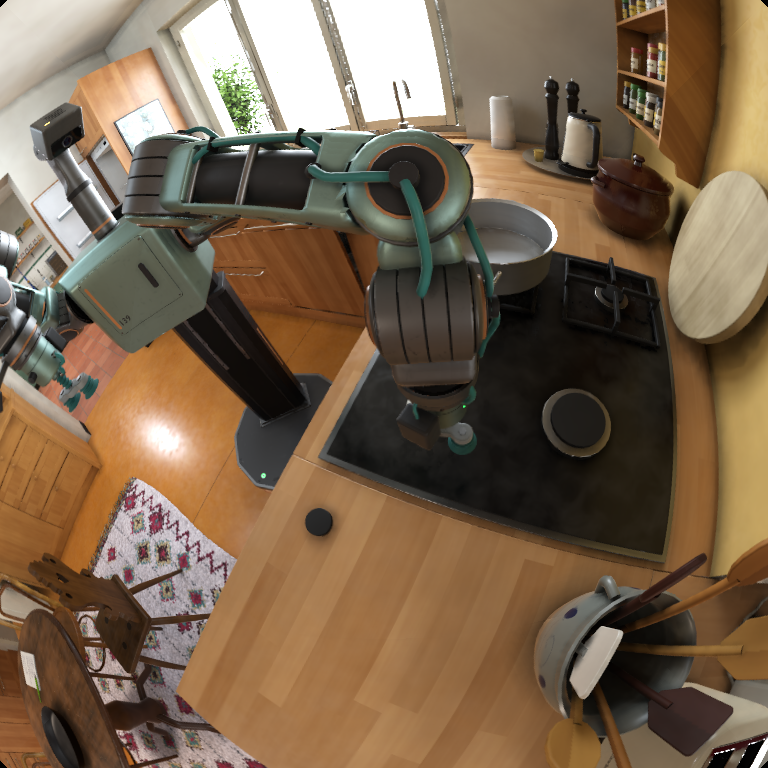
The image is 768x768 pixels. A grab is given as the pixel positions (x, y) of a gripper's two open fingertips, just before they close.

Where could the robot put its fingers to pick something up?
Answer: [[293, 522], [346, 524]]

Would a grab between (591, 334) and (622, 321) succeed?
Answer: Yes

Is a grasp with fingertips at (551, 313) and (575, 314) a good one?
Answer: Yes

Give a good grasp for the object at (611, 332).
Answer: [[597, 309], [636, 311]]

